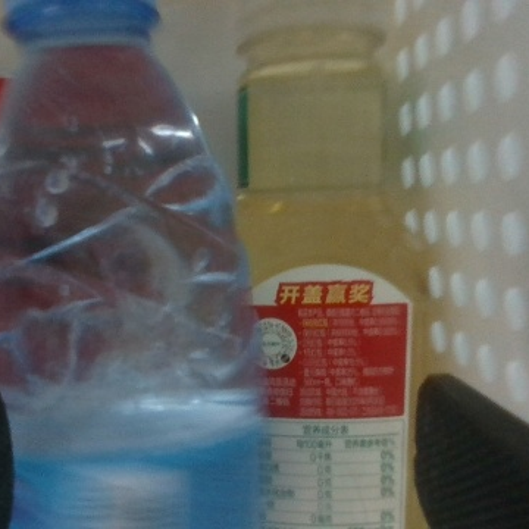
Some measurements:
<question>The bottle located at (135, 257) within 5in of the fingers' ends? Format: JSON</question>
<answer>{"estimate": true}</answer>
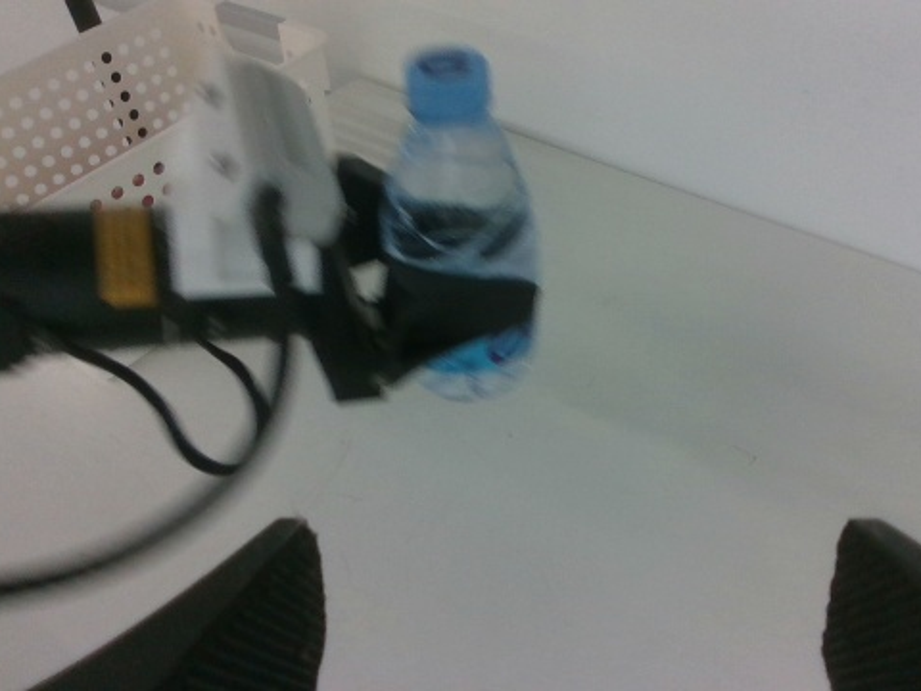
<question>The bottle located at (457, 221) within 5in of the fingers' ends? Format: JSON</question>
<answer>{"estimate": false}</answer>
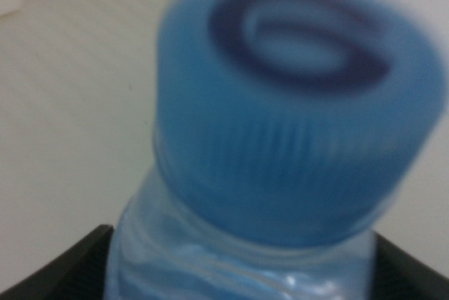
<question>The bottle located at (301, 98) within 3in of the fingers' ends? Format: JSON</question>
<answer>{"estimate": false}</answer>
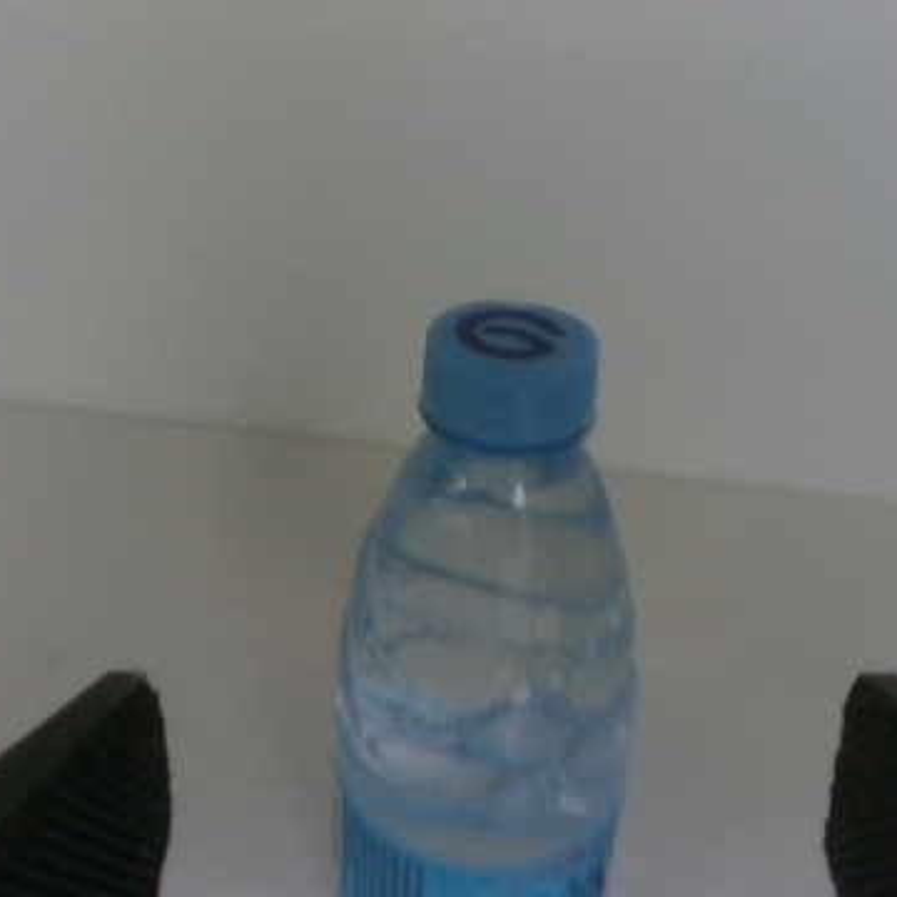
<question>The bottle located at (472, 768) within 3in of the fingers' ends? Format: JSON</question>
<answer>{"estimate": false}</answer>
